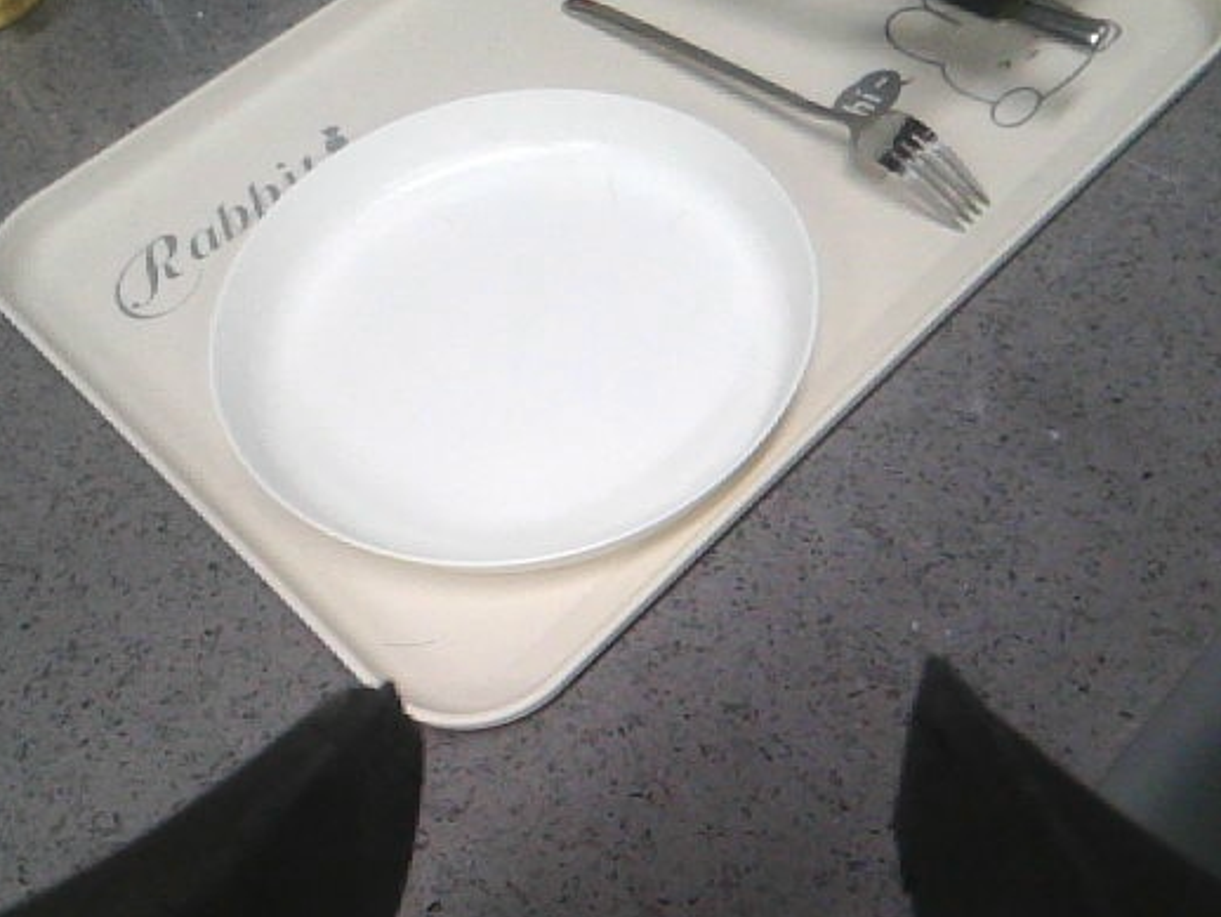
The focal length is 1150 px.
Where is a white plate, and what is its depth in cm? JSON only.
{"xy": [519, 324], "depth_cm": 36.6}
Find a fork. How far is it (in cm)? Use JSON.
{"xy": [896, 144], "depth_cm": 37.3}
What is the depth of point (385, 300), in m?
0.38
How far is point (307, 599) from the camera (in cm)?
31.9
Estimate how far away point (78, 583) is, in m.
0.34
